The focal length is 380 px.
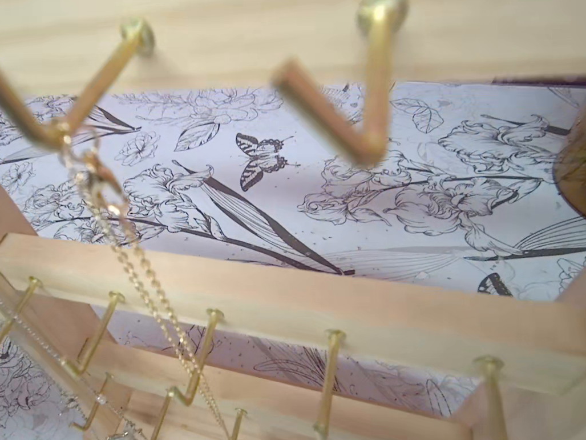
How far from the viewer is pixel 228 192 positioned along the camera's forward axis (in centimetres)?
41.9

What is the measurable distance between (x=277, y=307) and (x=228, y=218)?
276 mm

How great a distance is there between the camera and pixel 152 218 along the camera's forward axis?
39.8 cm

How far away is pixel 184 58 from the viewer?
78 mm

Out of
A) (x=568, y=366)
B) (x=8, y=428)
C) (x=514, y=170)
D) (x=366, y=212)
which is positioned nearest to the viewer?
(x=568, y=366)

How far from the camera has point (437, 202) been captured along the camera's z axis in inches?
15.74

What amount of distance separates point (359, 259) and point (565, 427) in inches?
9.37

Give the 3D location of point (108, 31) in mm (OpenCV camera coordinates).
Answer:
(-38, -36, 76)

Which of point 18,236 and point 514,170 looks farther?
point 514,170

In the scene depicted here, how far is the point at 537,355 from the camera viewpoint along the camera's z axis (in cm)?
11.6

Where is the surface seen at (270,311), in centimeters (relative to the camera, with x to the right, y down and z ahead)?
(-0.8, 2.9, 13.0)

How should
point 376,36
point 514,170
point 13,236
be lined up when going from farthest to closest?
point 514,170
point 13,236
point 376,36

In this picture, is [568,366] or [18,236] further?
[18,236]

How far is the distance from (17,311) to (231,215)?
0.263m

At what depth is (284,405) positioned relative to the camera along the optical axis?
0.185 meters

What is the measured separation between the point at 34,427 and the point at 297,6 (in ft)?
1.085

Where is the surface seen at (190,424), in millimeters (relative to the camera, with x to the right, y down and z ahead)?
(-71, 134, 250)

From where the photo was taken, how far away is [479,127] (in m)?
0.465

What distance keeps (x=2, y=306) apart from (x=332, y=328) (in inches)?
5.32

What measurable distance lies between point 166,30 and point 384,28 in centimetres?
3.9

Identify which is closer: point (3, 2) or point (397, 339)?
point (3, 2)

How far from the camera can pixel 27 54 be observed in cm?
8.0

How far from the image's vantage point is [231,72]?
79 mm
